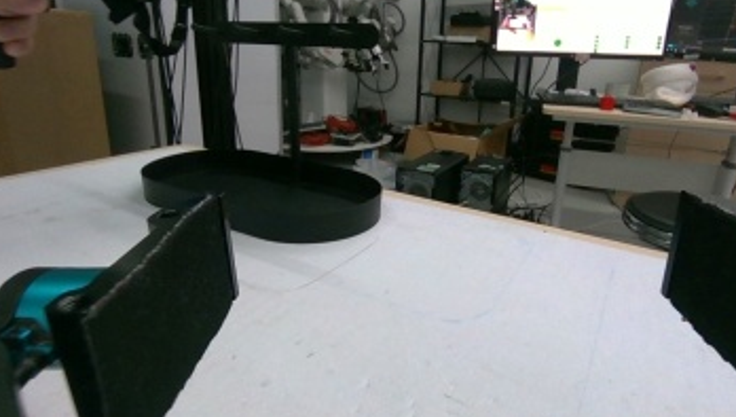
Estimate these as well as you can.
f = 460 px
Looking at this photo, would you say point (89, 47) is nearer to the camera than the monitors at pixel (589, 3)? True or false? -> False
